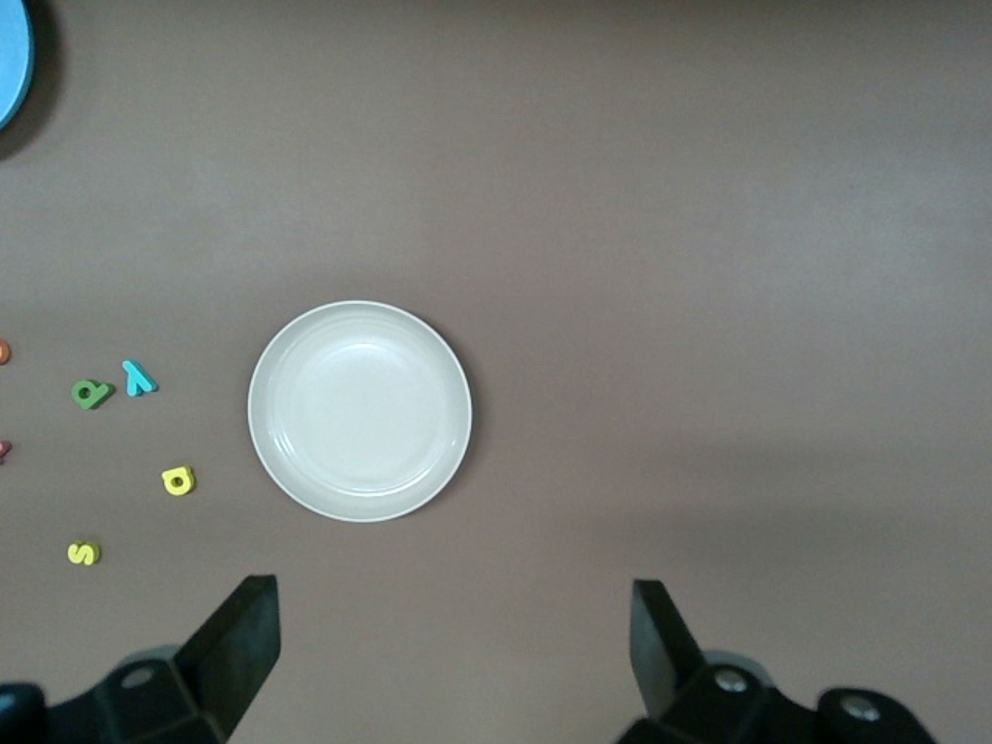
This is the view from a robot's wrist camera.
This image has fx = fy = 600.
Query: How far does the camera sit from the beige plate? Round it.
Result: 55 cm
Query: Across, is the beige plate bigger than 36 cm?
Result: nope
